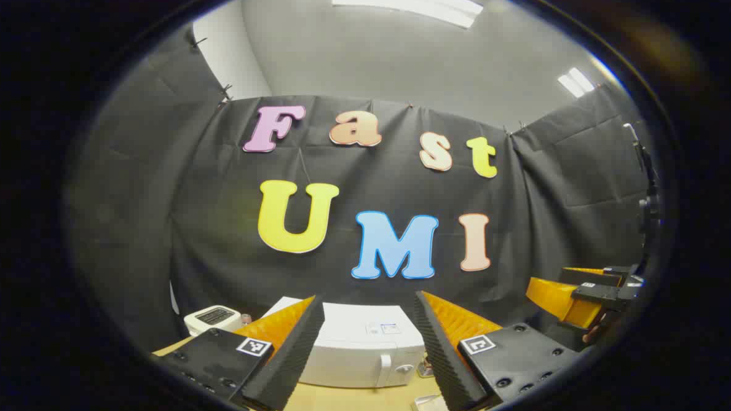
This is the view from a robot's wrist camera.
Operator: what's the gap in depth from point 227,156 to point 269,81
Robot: ~1055 mm
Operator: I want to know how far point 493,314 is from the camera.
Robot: ~694 mm
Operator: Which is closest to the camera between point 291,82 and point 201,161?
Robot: Point 201,161
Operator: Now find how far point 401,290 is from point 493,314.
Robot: ~553 mm
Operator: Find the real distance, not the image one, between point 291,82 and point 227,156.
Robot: ~1886 mm
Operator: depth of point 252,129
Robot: ~855 mm
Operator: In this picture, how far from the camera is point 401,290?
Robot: ~749 mm
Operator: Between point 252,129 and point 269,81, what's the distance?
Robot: ~1803 mm
